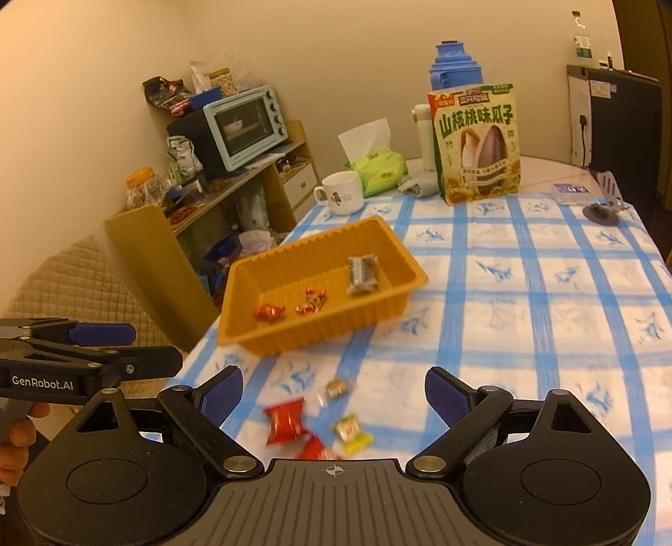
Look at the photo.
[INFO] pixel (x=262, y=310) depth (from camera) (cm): 49.2
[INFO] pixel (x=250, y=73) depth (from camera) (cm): 127.0
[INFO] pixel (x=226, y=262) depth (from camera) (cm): 121.4
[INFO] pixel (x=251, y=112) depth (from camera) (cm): 127.0
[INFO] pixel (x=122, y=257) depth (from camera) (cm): 104.7
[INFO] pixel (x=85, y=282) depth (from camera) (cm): 77.1
